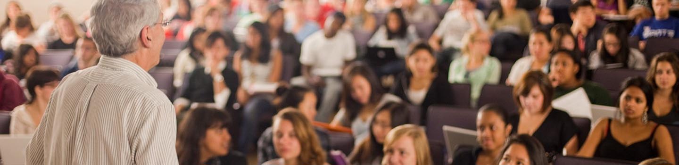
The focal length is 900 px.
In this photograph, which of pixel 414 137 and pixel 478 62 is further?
pixel 478 62

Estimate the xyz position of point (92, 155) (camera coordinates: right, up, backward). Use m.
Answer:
(-0.49, -0.15, -1.80)

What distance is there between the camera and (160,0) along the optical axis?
6.39ft

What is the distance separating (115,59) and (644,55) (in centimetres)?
451

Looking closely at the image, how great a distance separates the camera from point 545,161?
3412 mm

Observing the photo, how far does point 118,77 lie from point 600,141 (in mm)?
2878

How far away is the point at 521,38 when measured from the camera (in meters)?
7.17

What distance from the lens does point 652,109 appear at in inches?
175

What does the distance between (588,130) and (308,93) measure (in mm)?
1610

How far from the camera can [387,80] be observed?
23.3 feet

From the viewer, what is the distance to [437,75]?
5453 millimetres

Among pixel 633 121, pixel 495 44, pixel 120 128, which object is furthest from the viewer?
pixel 495 44

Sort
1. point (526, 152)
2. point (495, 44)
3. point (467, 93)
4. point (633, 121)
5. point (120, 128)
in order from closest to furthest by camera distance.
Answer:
point (120, 128) < point (526, 152) < point (633, 121) < point (467, 93) < point (495, 44)

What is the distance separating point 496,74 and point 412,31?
4.99 feet

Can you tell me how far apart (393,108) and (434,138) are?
409 millimetres

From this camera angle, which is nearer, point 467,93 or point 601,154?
point 601,154

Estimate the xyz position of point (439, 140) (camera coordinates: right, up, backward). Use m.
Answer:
(0.53, -0.30, -4.73)

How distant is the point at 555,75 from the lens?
4.95 metres

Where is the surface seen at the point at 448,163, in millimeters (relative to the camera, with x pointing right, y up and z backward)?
(517, -385, -4281)

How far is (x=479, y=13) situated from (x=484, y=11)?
2.90ft

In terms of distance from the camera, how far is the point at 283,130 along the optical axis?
3.98 meters

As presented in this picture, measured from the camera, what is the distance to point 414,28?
7754mm

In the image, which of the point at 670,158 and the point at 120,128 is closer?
the point at 120,128
